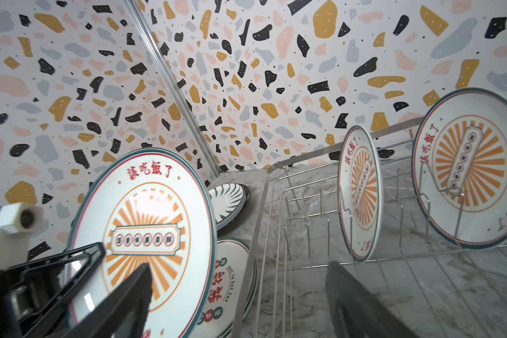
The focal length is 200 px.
Which way the dish rack at pixel (453, 291) moves to reach the frontmost plate at pixel (359, 168), left or right in the image: left.
Along the image's vertical axis, the dish rack at pixel (453, 291) is displaced from the frontmost plate at pixel (359, 168) in this direction: down.
